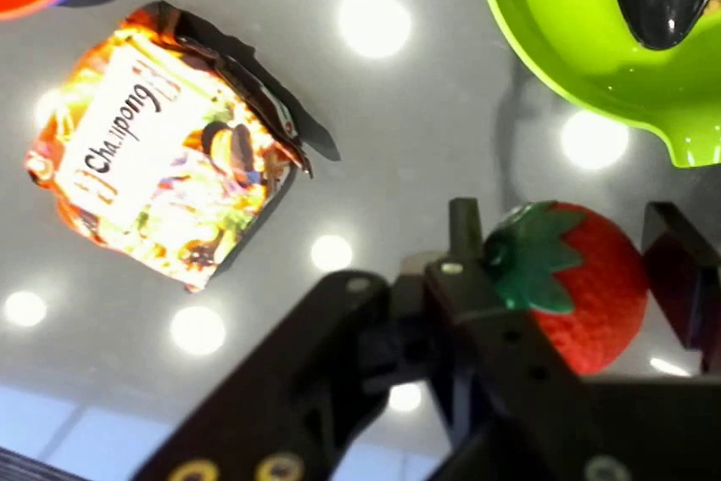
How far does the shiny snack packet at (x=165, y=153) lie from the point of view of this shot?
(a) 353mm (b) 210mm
a
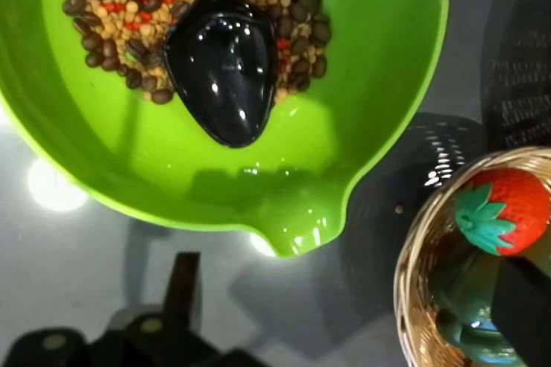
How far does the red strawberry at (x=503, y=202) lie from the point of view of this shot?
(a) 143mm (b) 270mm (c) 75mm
b
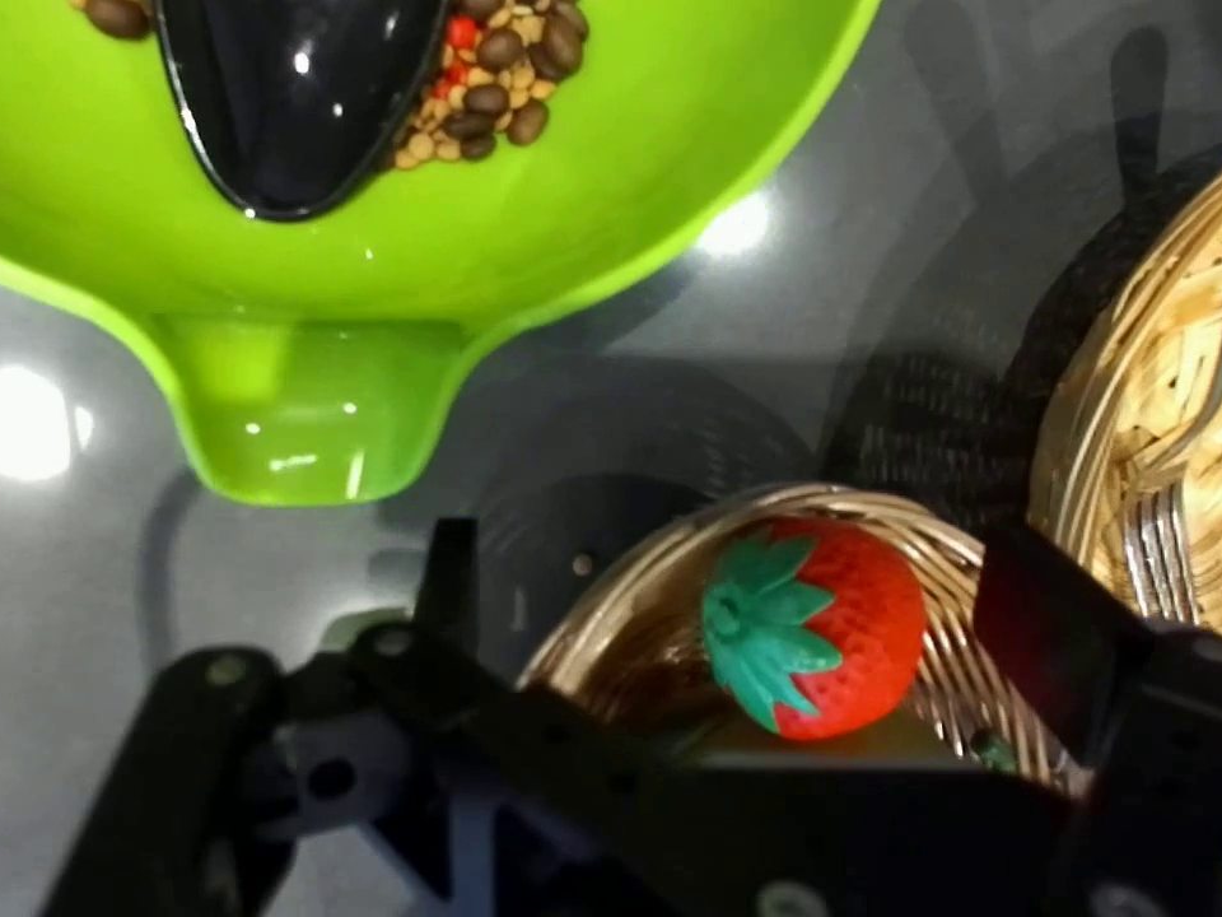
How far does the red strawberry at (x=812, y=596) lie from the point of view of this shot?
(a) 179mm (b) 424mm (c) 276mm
a
